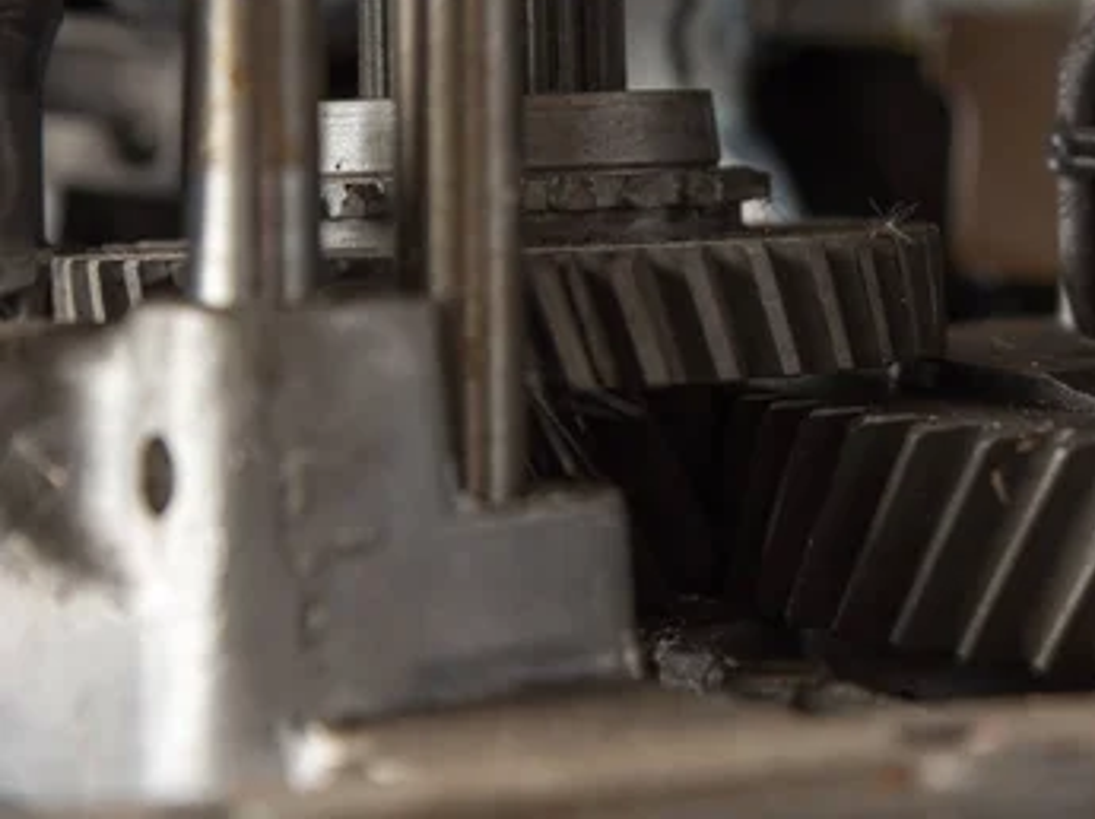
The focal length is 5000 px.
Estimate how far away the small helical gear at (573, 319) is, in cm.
67.4
